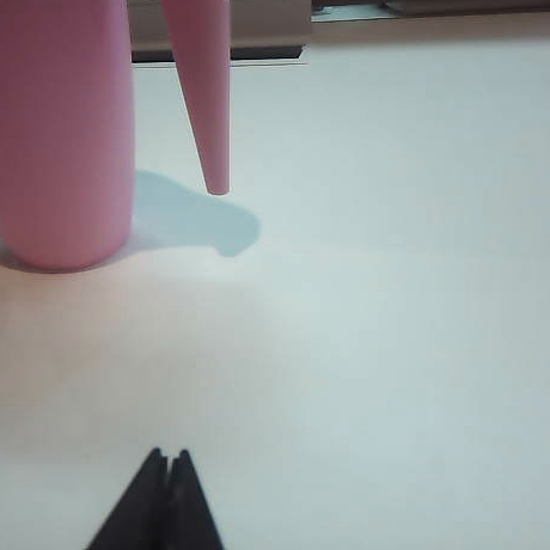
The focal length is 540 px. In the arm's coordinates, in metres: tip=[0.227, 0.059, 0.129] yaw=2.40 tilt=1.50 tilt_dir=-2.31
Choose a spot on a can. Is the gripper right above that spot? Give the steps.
Can: pixel (13, 109)
Spot straight below the gripper: below the picture
Offset right in the picture ≈ -0.090 m
Offset up in the picture ≈ 0.189 m
Picture right, in the arm's axes = (cos(yaw), sin(yaw)) = (cos(2.40), sin(2.40)) = (-0.737, 0.675)
Picture up, in the arm's axes = (-sin(yaw), cos(yaw)) = (-0.675, -0.737)
Move = offset right × picture right + offset up × picture up = -0.090 × (-0.737, 0.675) + 0.189 × (-0.675, -0.737) = (-0.061, -0.200) m
New position = tip + move = (0.227, 0.059) + (-0.061, -0.200) = (0.166, -0.141) m
Length of the move = √((-0.061)² + (-0.200)²) = 0.209 m
Lined up (within 0.02 m)? 0.209 ≥ 0.02, so no
